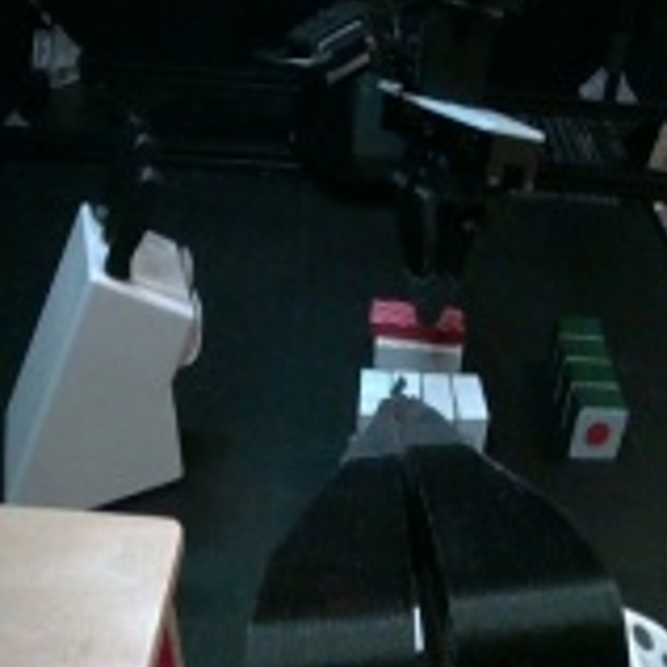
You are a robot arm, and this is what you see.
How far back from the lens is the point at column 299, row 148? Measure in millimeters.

Roughly 733 mm.

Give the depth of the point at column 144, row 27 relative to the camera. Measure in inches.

It's roughly 34.2 in from the lens.

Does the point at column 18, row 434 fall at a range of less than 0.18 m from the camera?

no

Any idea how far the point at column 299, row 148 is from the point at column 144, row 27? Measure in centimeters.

It's about 28.6 cm.

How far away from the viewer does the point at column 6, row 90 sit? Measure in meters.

0.764 m, roughly.

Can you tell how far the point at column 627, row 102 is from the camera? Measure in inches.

34.3 in or so.

